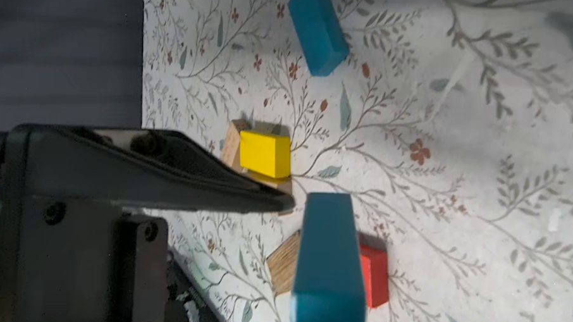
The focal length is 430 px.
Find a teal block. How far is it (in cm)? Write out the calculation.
Pixel: (326, 293)
Edge pixels: (292, 314), (365, 316)
Apparent span = √((365 − 292)² + (316 − 314)²) = 73 px
True span ≈ 1.4 cm
Depth = focal length × true span / apparent span = 430 × 1.4 / 73 = 8.2 cm
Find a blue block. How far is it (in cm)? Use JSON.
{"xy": [322, 40], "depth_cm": 28.4}
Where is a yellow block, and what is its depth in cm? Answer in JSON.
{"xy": [263, 148], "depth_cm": 35.0}
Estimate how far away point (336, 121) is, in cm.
29.9
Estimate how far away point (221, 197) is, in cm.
13.2
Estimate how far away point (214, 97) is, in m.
0.458
